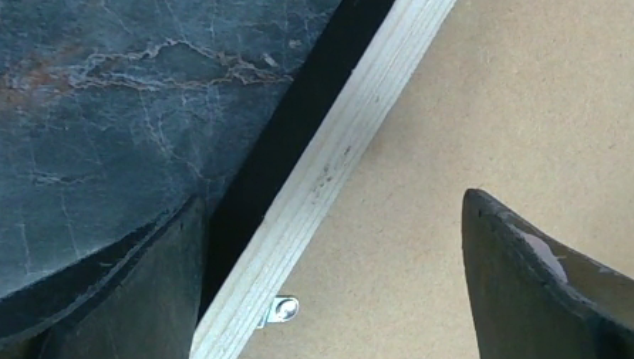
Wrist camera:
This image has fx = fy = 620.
Q1. Looking at this photo, is the surface at (287, 240) or the surface at (422, 334) farther from where the picture was taken?
A1. the surface at (422, 334)

Q2. Which of the surface at (550, 202) and the surface at (421, 173) is at the greater distance from the camera?
A2. the surface at (550, 202)

Q3. The surface at (287, 240) from the surface at (421, 173), distance?
A3. 1.8 inches

